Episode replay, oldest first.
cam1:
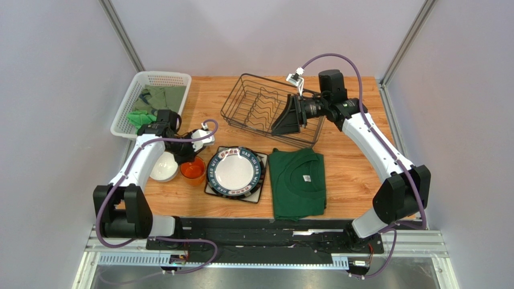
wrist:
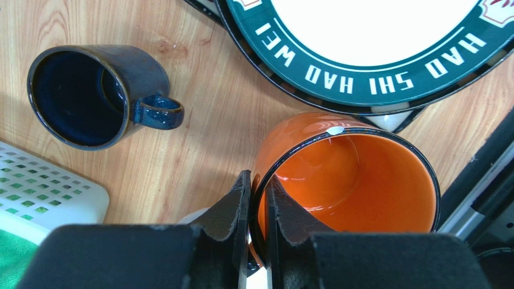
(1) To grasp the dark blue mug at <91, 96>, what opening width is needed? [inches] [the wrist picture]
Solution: 2.3
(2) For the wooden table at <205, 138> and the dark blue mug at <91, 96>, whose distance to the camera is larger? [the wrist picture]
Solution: wooden table
